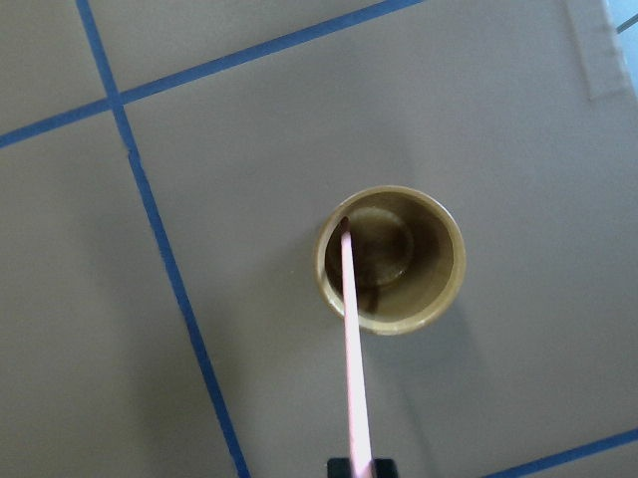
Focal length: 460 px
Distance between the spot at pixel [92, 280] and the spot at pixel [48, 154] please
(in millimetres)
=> roughly 110 millimetres
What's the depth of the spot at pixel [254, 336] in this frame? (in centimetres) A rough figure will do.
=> roughly 39 centimetres
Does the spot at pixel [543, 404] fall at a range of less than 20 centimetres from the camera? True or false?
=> false
